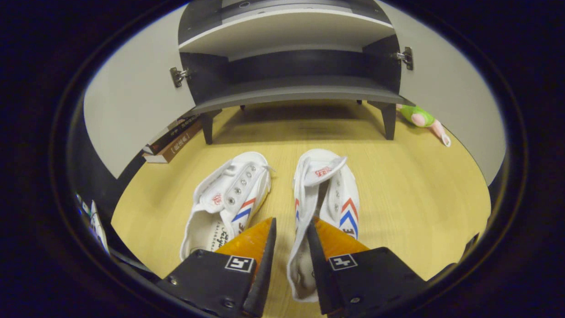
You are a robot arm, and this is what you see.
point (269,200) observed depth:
21.8 cm.
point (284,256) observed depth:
14.7 cm.
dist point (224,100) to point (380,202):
35.8 cm.
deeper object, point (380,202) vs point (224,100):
Point (224,100).
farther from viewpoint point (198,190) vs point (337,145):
Point (337,145).
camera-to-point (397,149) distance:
25.6 cm.
